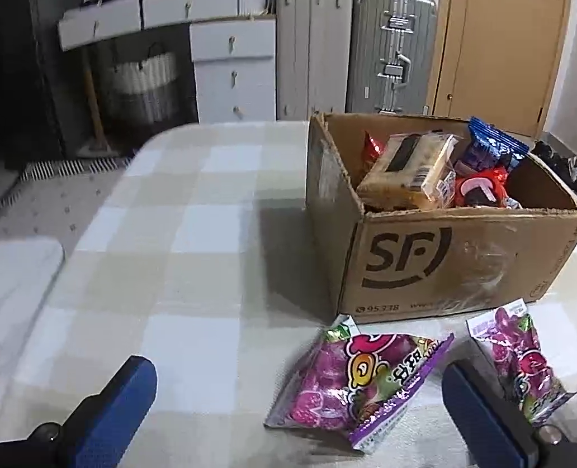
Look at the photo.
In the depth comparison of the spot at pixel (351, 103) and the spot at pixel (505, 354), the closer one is the spot at pixel (505, 354).
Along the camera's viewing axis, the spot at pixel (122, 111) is 54.7 inches out.
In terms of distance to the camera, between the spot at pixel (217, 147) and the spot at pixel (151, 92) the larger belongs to the spot at pixel (151, 92).
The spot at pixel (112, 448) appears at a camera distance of 2.8 inches.
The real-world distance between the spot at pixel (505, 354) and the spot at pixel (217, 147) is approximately 17.6 inches.
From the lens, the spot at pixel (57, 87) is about 47.0 inches away.
